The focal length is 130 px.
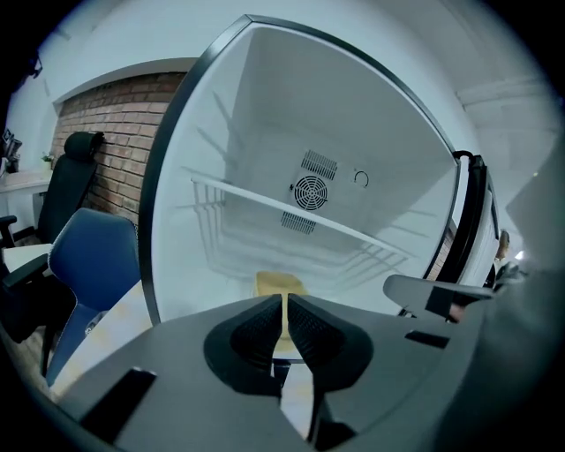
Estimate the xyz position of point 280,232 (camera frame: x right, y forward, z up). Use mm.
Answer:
(-9, 345, -14)

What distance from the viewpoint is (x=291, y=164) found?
303 mm

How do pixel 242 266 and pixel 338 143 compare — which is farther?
pixel 242 266

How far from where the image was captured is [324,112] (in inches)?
7.60

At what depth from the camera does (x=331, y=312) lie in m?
0.072

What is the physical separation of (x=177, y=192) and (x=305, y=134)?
0.999 feet

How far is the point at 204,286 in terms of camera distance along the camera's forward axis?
24.4cm

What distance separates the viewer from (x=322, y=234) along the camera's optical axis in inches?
14.13

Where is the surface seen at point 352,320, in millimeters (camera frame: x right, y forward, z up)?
(38, 61, -52)

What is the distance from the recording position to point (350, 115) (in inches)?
6.77

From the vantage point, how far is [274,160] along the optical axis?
0.970 ft

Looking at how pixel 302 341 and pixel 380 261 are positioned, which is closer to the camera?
pixel 302 341

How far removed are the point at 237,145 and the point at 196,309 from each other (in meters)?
0.310

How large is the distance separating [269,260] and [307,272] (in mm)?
120

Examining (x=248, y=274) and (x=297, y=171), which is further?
(x=248, y=274)

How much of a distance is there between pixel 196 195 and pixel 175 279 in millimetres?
117

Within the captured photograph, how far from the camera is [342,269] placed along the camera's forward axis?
379 mm

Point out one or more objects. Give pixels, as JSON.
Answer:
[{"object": "container", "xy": [275, 285]}]
